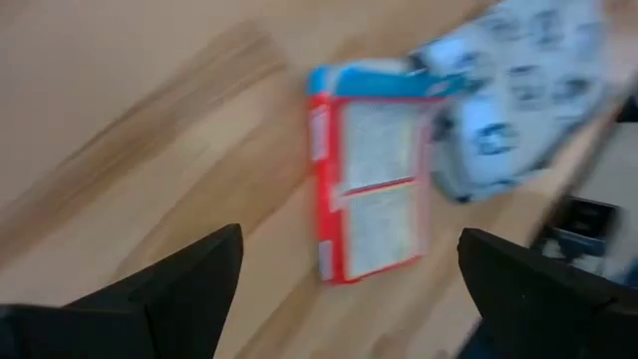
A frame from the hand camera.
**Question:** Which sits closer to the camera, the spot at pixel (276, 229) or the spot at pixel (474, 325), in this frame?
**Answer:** The nearer one is the spot at pixel (276, 229).

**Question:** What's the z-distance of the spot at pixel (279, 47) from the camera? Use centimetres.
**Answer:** Somewhere near 17.1 cm.

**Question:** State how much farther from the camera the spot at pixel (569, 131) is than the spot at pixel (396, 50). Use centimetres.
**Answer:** Looks like 3.3 cm.

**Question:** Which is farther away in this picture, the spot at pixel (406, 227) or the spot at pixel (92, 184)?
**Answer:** The spot at pixel (406, 227) sits farther back.

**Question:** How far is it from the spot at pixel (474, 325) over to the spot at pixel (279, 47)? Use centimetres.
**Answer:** Estimated: 31.4 cm.

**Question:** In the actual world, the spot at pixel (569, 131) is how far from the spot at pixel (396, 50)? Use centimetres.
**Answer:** About 15.2 cm apart.

